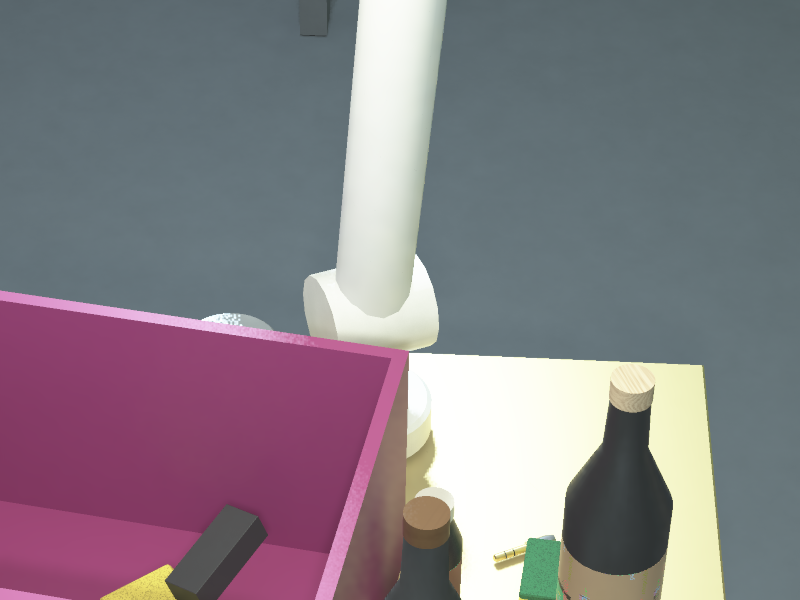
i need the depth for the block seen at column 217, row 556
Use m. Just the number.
1.66

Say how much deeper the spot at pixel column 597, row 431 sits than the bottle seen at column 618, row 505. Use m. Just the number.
0.36

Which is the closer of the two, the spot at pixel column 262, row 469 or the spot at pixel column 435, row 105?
spot at pixel column 262, row 469

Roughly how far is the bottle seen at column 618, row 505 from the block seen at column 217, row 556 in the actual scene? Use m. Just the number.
0.33

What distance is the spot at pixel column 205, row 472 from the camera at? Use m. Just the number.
1.72

